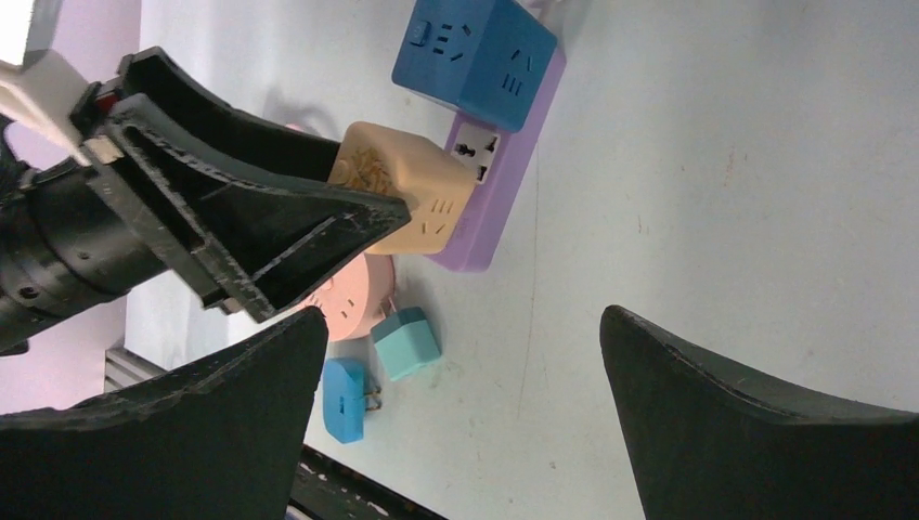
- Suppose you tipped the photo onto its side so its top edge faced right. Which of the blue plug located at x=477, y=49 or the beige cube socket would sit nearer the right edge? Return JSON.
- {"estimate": "the blue plug"}
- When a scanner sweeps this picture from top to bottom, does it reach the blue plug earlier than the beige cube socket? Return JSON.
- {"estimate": "yes"}
